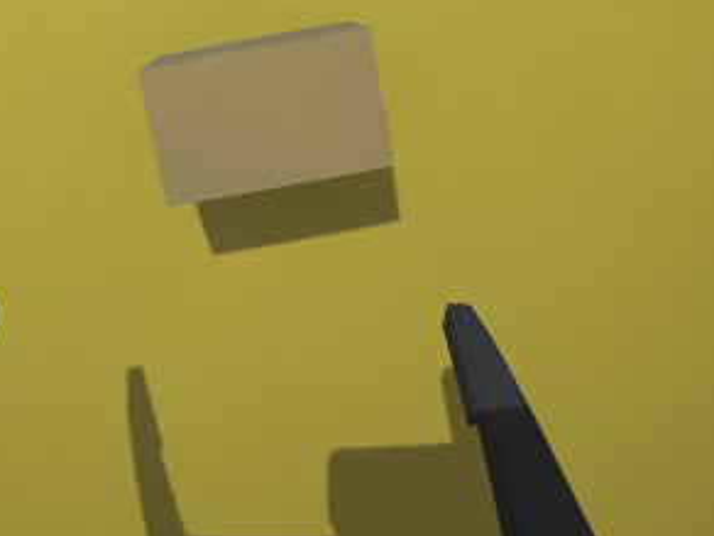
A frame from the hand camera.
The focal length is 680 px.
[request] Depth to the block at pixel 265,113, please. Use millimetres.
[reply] 155 mm
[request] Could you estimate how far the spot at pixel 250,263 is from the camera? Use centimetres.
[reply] 20.9 cm
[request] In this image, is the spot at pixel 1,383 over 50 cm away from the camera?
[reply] No
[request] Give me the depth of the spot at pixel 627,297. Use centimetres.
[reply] 23.6 cm
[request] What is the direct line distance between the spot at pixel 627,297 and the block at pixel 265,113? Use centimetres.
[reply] 15.2 cm
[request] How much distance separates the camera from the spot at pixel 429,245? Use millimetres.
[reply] 216 mm
